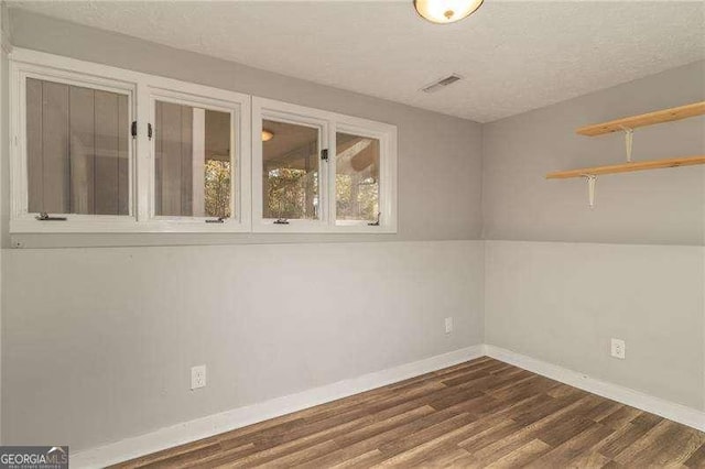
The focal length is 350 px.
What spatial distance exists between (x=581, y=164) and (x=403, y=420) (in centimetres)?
246

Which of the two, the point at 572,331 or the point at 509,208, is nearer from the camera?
the point at 572,331

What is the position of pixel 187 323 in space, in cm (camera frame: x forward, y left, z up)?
(217, 101, -55)

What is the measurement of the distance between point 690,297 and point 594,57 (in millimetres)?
1686

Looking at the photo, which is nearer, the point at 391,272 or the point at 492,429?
the point at 492,429

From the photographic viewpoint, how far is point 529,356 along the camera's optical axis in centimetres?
327

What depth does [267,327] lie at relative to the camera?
7.98 feet

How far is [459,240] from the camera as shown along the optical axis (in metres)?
3.50

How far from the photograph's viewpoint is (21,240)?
5.81 feet

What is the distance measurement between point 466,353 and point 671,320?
163cm

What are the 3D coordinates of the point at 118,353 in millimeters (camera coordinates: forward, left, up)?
(1981, 1315, -671)

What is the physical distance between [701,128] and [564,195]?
3.06 feet

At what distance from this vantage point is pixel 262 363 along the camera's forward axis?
2.42 meters

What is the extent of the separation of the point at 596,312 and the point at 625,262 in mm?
453

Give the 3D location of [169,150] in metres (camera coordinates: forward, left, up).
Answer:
(2.19, 1.14, 0.52)

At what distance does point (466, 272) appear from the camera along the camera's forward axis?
3.52 m

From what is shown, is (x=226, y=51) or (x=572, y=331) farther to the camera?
(x=572, y=331)

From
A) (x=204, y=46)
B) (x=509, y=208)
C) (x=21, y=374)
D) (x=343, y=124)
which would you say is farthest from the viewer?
(x=509, y=208)

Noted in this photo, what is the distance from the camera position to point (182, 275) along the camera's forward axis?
2.15 m

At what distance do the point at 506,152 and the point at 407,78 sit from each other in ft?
4.87

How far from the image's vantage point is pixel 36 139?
1.86 meters

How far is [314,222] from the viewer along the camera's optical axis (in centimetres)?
267

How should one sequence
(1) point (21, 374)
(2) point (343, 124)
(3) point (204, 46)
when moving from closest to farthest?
(1) point (21, 374) < (3) point (204, 46) < (2) point (343, 124)
